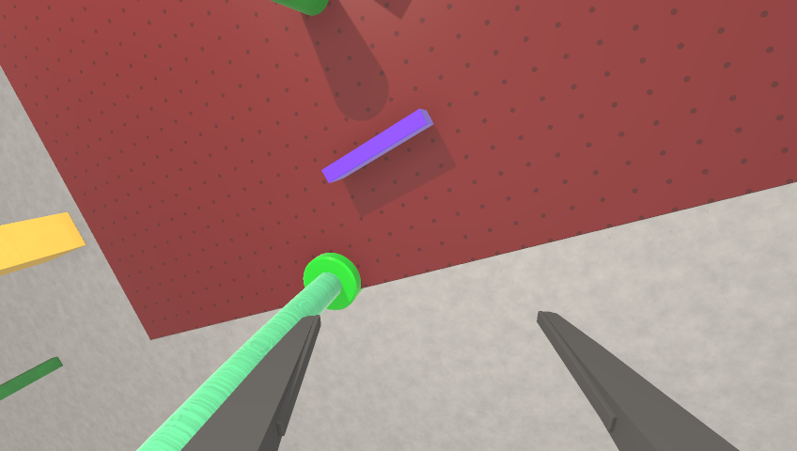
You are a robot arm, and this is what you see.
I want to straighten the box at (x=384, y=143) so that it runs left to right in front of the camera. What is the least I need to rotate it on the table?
30°
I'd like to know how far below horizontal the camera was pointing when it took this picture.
68°
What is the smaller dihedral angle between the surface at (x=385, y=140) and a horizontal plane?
1°
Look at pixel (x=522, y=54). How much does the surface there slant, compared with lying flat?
0°
